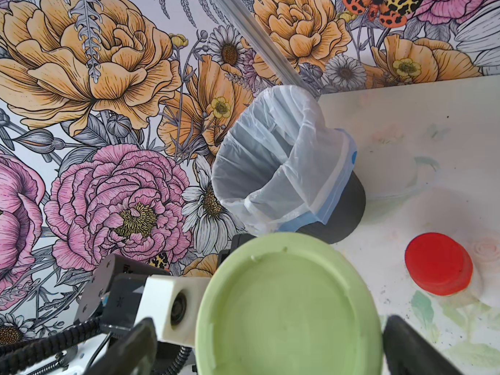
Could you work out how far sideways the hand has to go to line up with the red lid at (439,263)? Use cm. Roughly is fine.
21 cm right.
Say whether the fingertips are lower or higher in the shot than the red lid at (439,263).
Lower.
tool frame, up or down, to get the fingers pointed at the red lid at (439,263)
Down.
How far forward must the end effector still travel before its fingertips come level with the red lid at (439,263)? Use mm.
171 mm.
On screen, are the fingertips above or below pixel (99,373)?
Above.
